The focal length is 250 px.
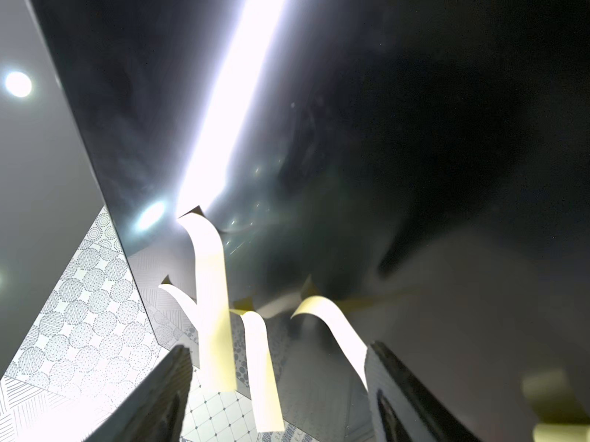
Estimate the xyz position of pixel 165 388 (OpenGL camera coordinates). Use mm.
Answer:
(-38, -46, -70)

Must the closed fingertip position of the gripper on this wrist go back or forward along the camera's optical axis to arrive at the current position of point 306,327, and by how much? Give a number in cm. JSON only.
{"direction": "forward", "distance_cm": 5.4}

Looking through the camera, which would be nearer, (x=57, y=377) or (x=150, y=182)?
(x=150, y=182)

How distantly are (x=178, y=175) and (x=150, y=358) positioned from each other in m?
0.791

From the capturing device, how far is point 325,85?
0.194ft

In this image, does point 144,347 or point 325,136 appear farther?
point 144,347

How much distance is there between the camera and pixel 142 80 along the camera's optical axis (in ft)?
0.244

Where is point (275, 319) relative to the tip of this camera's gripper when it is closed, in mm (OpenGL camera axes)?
(-6, -9, -62)

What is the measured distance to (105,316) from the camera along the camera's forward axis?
2.232 ft

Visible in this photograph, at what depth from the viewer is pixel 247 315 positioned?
0.165 m

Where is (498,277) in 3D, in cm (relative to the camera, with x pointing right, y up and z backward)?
(6.0, -1.6, -7.9)

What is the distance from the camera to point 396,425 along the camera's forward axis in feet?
0.249

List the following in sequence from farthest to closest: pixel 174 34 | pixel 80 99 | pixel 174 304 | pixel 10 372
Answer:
pixel 10 372 → pixel 174 304 → pixel 80 99 → pixel 174 34

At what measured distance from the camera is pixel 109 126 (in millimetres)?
93

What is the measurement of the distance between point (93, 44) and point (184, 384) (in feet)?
0.358

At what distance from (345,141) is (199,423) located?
864 mm

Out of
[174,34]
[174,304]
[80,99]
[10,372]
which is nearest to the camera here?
[174,34]

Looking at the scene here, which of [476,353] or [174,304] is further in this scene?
[174,304]

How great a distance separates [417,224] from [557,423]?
12.2 cm

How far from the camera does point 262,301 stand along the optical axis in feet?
0.483

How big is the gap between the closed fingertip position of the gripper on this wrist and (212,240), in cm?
5.6

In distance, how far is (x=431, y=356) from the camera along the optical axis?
12.1 centimetres

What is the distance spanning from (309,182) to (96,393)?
89.3cm

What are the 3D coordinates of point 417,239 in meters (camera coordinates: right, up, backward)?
(0.037, -0.005, -0.080)

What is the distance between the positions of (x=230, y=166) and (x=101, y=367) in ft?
2.814

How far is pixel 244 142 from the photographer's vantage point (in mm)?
77

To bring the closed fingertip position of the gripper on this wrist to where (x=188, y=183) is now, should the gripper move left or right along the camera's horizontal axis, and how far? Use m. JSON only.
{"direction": "left", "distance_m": 0.037}
